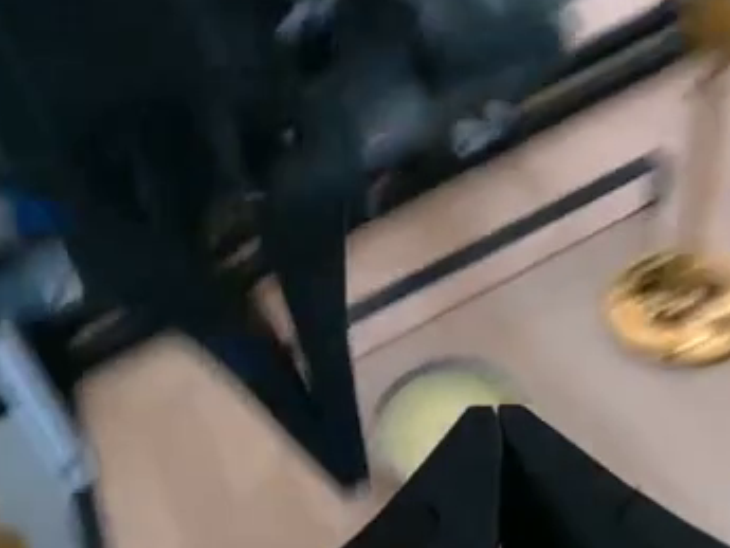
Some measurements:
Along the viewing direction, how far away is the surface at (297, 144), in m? Roughly 0.164 metres from the viewpoint.
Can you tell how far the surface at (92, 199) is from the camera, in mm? Approximately 154 millimetres.
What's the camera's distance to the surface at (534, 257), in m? The depth is 0.347 metres.
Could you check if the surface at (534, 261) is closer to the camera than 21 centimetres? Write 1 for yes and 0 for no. 0
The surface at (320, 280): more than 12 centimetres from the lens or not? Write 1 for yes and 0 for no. 1
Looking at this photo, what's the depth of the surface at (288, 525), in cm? Somewhere near 44.4 centimetres.
